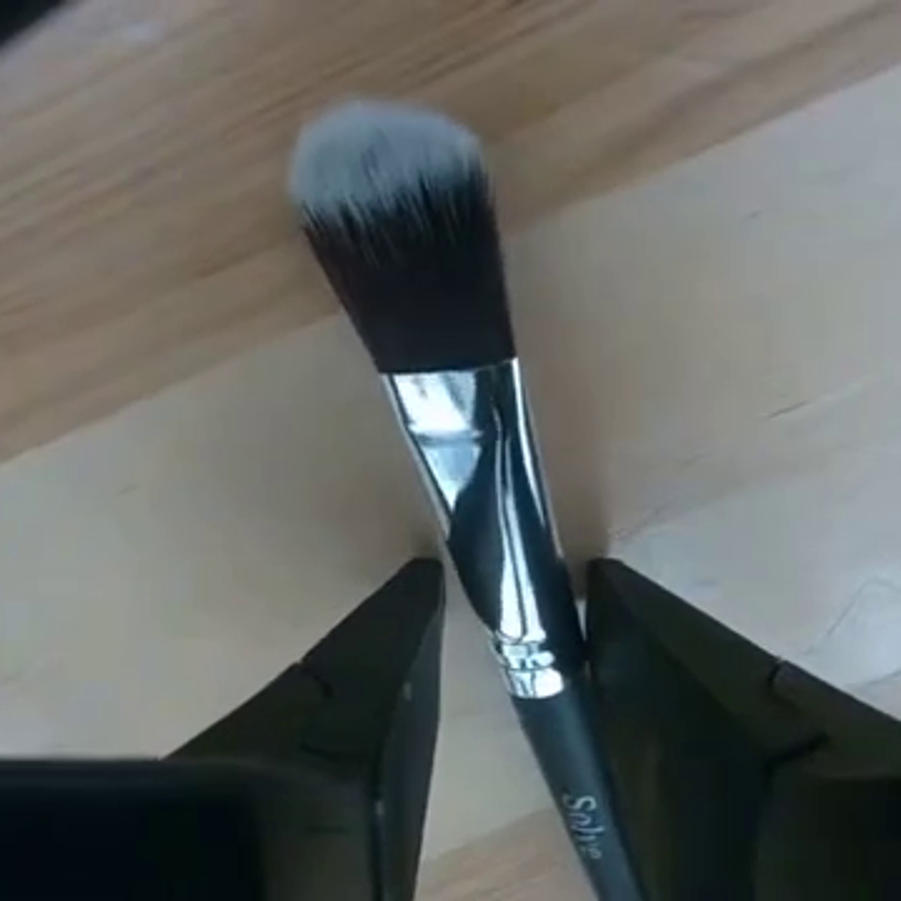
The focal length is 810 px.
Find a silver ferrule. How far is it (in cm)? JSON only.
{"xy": [464, 409], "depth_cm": 8.1}
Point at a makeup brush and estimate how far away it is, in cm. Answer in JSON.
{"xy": [391, 188], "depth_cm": 7.1}
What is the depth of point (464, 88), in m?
0.07
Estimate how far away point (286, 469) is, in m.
0.09
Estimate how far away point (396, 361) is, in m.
0.08
